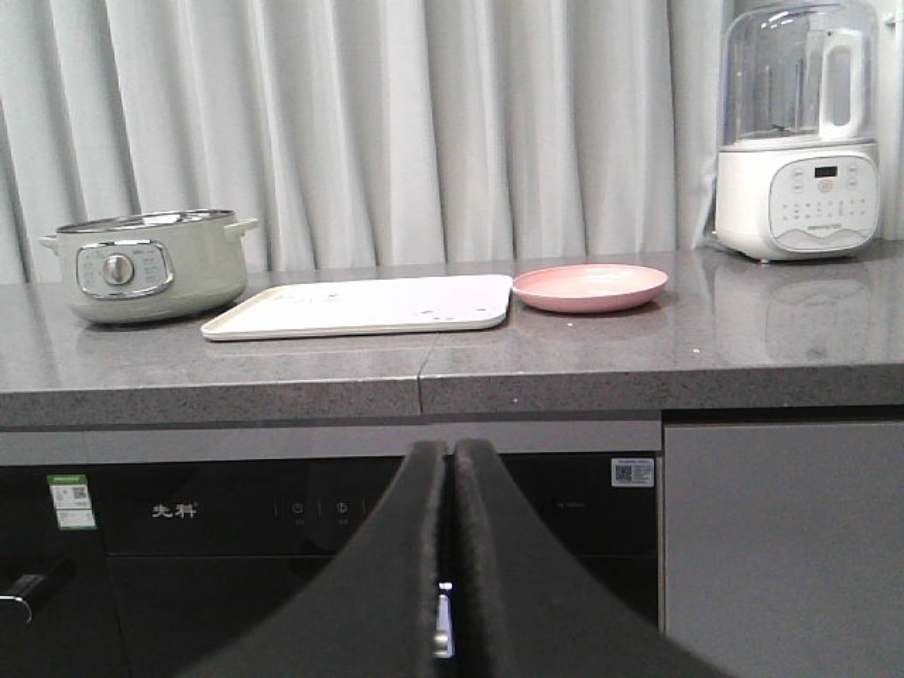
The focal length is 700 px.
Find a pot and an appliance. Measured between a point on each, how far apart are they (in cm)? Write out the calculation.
Pot: pixel (161, 264), depth ≈ 92.5 cm
Appliance: pixel (798, 173), depth ≈ 98.4 cm
Offset across the image ≈ 87.6 cm
Depth offset = 98.4 − 92.5 = 5.9 cm
Straight-line distance = √(offset across the image² + depth offset²) = √(87.6² + 5.9²) = 87.8 cm
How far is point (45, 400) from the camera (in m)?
0.729
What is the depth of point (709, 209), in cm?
121.4
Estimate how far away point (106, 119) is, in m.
1.315
